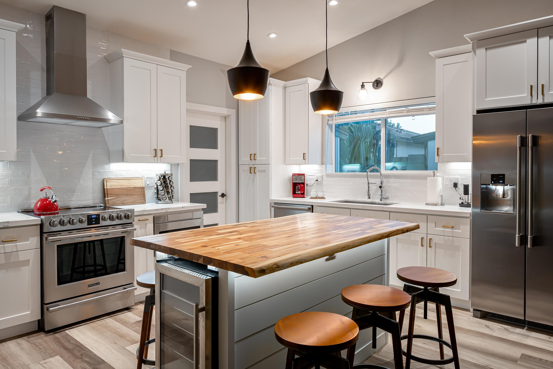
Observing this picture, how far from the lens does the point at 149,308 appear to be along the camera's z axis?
2.29 meters

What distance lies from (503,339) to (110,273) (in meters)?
3.53

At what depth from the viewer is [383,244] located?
2.89m

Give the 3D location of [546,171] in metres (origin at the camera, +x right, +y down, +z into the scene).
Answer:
(2.25, -0.11, 3.00)

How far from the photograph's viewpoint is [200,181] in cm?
516

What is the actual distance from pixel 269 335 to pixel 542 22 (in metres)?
3.33

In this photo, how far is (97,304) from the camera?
11.0 ft

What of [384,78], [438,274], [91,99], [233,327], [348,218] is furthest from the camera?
[384,78]

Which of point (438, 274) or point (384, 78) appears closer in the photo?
point (438, 274)

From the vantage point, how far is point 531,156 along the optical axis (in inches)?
120

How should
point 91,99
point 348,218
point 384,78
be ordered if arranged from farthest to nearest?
point 384,78
point 91,99
point 348,218

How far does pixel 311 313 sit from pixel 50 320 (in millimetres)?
2528

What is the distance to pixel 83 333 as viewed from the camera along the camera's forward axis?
3053 millimetres

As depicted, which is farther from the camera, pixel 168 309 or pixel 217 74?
pixel 217 74

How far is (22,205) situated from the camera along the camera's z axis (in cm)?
346

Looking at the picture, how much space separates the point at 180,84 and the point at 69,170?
160cm

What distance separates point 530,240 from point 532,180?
1.68 ft

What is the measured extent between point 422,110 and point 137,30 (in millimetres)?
3524

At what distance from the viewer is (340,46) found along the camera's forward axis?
518cm

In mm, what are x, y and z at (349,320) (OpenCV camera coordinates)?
(344, 638, 1686)

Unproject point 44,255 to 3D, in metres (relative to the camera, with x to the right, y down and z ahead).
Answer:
(-1.98, 0.60, 3.06)

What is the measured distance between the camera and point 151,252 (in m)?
3.84

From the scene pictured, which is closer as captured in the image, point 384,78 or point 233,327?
point 233,327
